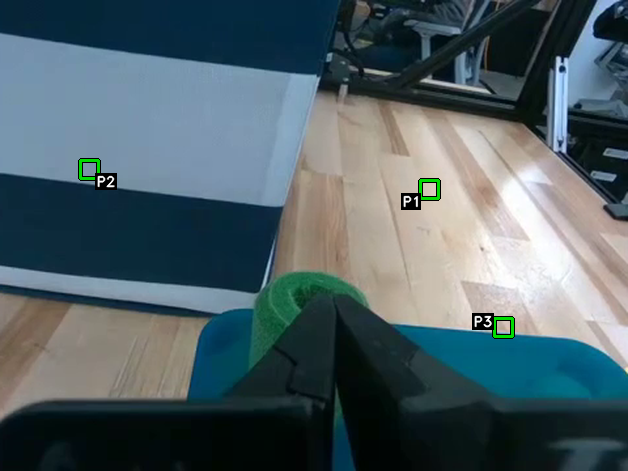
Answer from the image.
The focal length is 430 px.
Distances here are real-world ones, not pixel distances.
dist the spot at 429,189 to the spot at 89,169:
34.9 centimetres
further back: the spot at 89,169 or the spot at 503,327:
The spot at 503,327
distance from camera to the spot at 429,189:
45.5 centimetres
